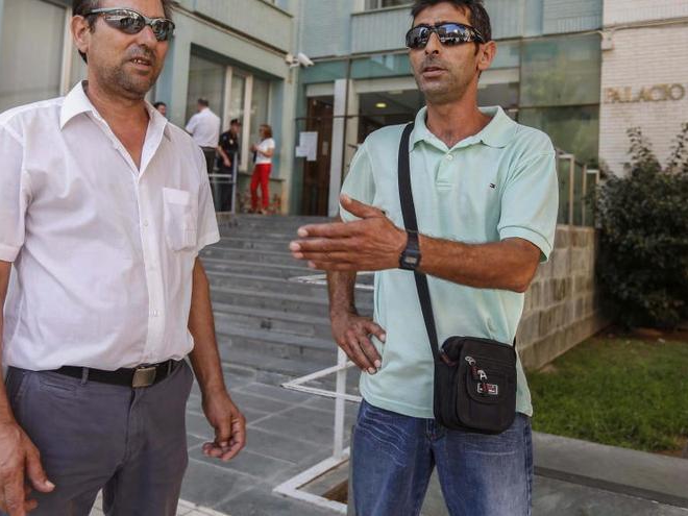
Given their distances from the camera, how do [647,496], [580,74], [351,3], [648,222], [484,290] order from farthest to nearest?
[351,3] → [580,74] → [648,222] → [647,496] → [484,290]

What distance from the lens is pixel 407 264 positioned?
1337mm

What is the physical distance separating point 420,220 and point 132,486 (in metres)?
1.06

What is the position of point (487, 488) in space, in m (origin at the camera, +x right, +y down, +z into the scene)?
(0.36, 0.58, 1.61)

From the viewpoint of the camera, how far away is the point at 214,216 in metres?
2.12

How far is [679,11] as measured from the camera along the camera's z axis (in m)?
10.6

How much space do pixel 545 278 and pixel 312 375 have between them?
405 cm

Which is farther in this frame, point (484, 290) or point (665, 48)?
point (665, 48)

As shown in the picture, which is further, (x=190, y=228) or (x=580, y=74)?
(x=580, y=74)

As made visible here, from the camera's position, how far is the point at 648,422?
4906 mm

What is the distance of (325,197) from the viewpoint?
50.2 feet

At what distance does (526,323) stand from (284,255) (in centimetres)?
421

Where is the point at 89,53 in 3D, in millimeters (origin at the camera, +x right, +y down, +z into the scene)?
(-686, -552, 1806)

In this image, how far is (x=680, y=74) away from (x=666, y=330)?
432 cm

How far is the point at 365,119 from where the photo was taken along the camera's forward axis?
14.7 metres

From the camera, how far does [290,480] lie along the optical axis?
3.76 metres

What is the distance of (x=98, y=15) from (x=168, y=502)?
1.34 metres

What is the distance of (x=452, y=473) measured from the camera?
65.8 inches

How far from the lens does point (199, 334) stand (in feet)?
6.75

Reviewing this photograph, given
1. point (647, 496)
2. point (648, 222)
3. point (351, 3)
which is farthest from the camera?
point (351, 3)

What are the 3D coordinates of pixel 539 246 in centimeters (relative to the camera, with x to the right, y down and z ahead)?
(47, -3, 152)

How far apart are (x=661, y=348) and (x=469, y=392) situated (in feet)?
27.4

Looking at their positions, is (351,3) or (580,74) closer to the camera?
(580,74)
